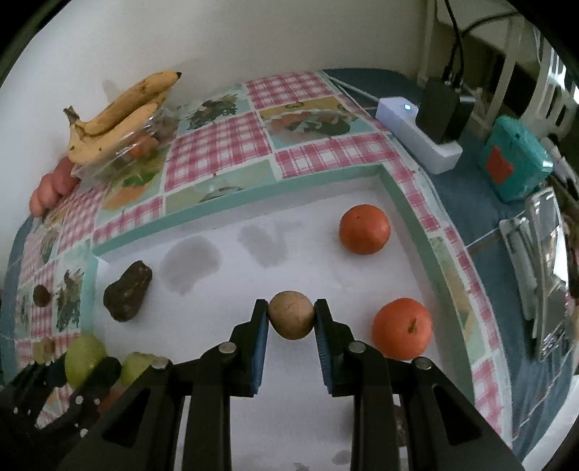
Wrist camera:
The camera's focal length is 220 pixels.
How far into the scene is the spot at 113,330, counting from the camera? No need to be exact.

0.15 m.

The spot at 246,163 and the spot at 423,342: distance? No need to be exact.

0.21 m.

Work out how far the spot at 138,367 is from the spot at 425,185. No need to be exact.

0.28 m.

